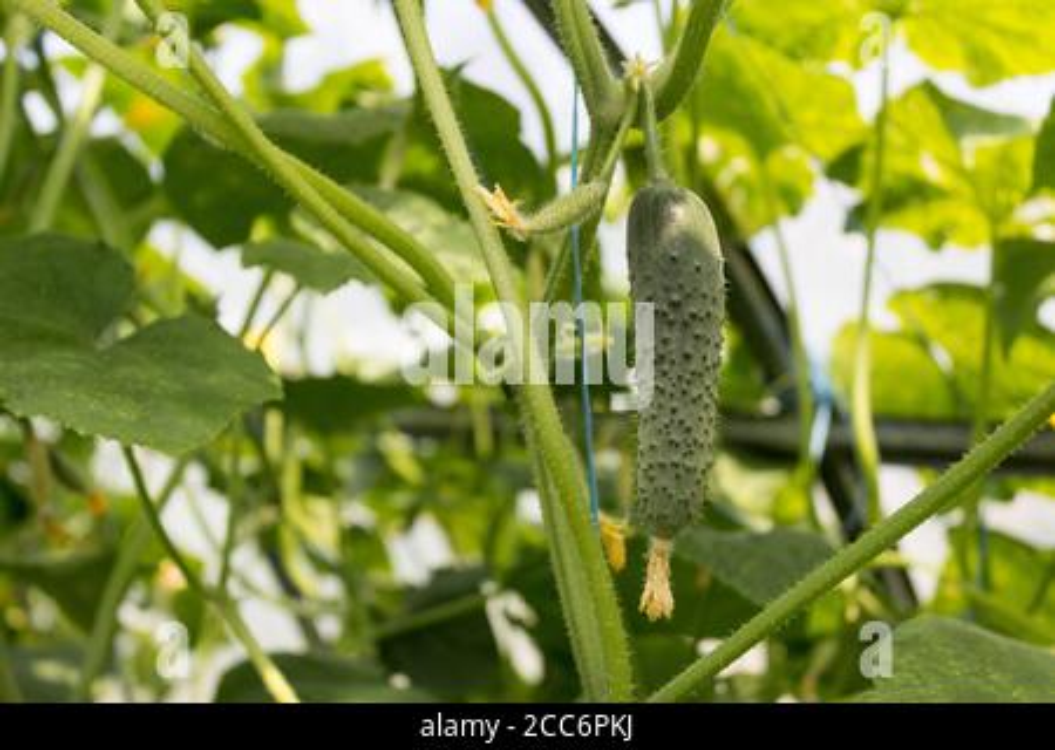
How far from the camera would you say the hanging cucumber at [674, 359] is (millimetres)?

I'd say 770mm.

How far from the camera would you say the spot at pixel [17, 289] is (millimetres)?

I'd say 939mm.

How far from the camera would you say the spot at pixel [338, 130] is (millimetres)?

I'd say 1108mm.

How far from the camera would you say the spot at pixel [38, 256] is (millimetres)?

I'd say 966mm.

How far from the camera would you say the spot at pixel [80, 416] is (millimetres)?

I'd say 844mm.

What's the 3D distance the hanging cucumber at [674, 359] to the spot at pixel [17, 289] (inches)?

About 10.9in, straight-line.

